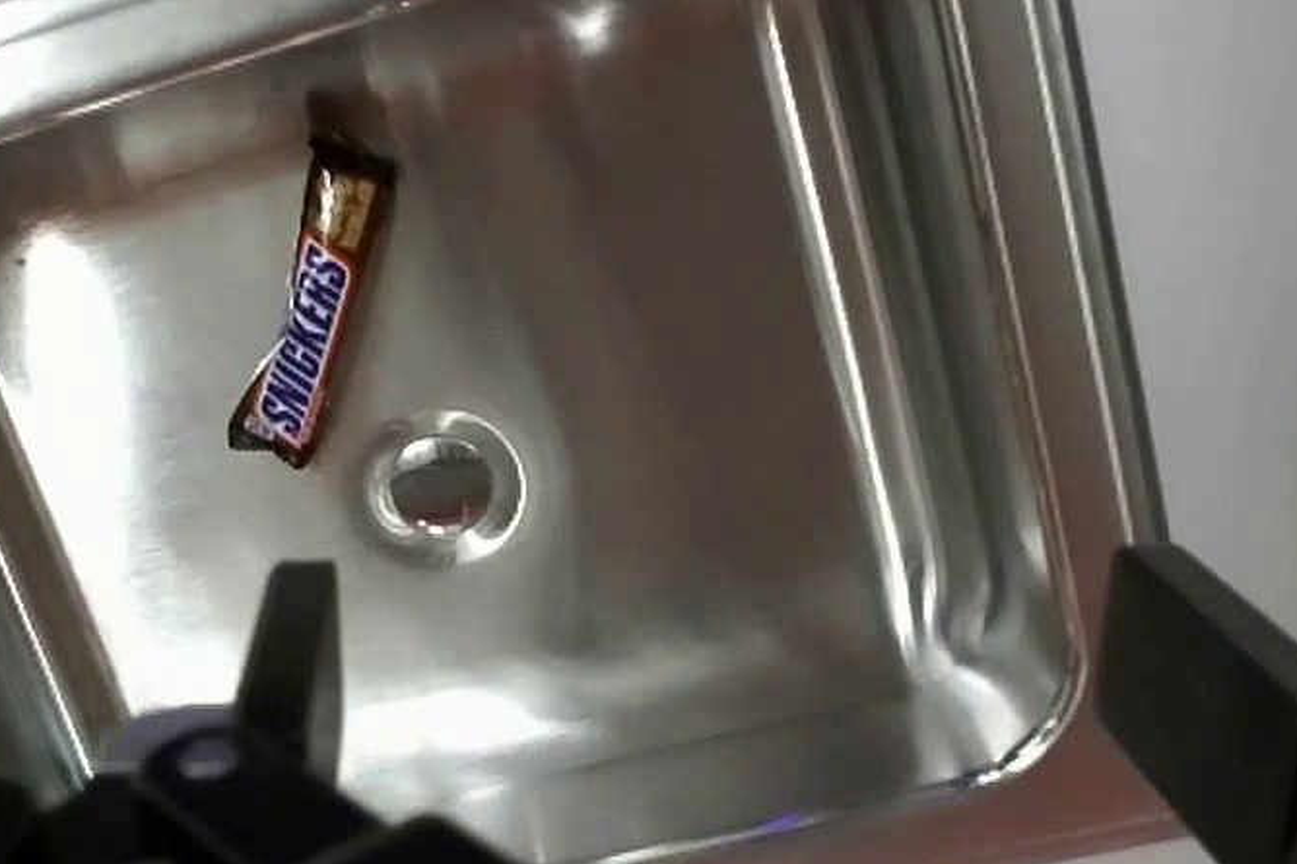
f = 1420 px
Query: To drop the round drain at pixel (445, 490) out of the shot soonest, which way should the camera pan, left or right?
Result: Right.
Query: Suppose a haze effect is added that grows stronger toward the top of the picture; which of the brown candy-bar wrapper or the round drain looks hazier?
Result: The brown candy-bar wrapper.
